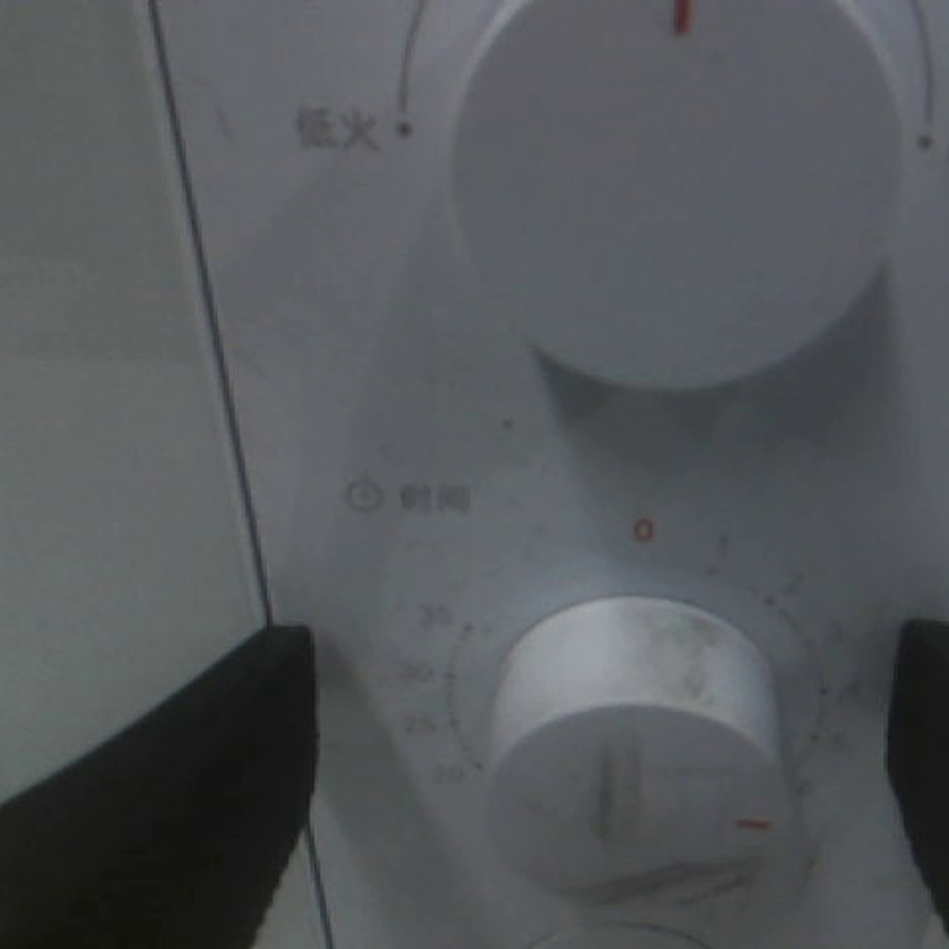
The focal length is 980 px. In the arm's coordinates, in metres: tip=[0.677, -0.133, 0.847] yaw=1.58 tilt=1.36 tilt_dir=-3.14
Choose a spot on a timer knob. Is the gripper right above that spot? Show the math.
Timer knob: at (633, 730)
Where the gripper would land: (606, 691)
Error right in the picture ≈ 0.003 m
Error up in the picture ≈ -0.007 m
Picture right, in the arm's axes = (cos(yaw), sin(yaw)) = (cos(1.58), sin(1.58)) = (-0.009, 1.000)
Picture up, in the arm's axes = (-sin(yaw), cos(yaw)) = (-1.000, -0.009)
Move = error right × picture right + error up × picture up = 0.003 × (-0.009, 1.000) + (-0.007) × (-1.000, -0.009) = (0.007, 0.003) m
Goal = tip + move = (0.677, -0.133) + (0.007, 0.003) = (0.684, -0.130) m
Length of the move = √(0.007² + 0.003²) = 0.008 m
Lined up (within 0.02 m)? 0.008 < 0.02, so yes
